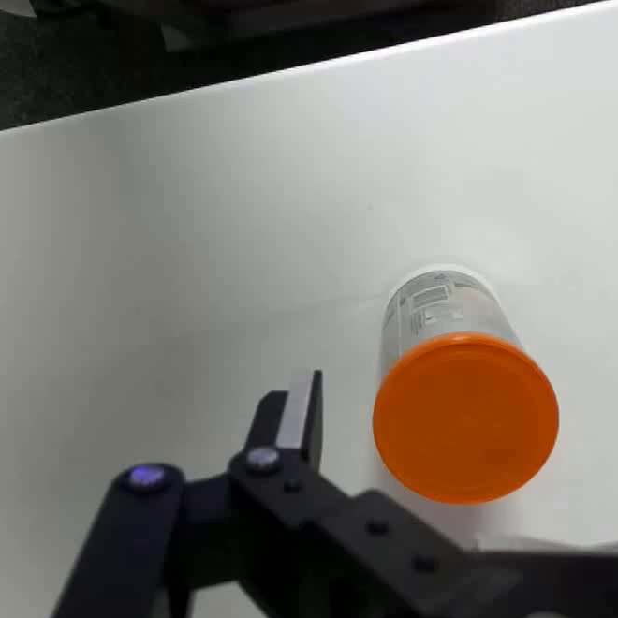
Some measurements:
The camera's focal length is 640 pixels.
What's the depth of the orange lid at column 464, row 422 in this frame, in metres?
0.269
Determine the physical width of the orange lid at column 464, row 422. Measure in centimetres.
7.6
